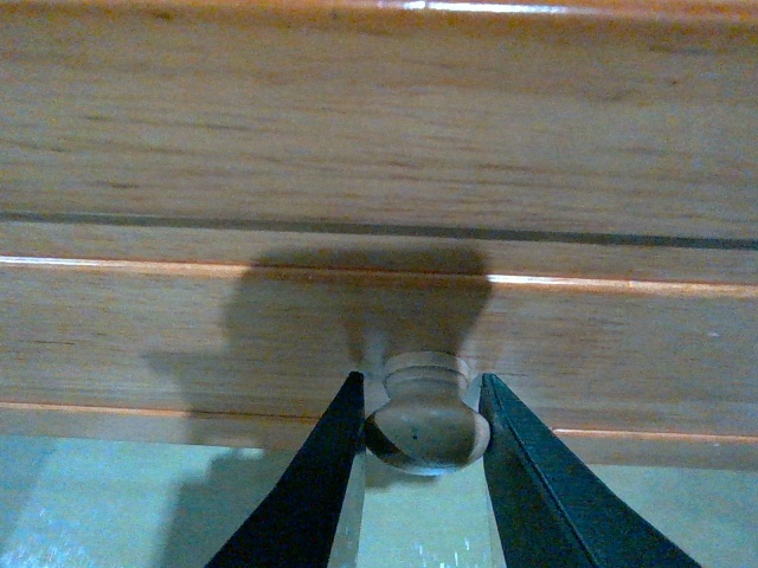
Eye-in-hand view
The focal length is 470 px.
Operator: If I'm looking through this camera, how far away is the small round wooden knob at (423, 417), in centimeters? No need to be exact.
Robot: Along the camera's viewing axis, the small round wooden knob at (423, 417) is 8 cm out.
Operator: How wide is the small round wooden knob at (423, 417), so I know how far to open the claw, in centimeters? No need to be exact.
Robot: In reality, the small round wooden knob at (423, 417) is 2 cm wide.
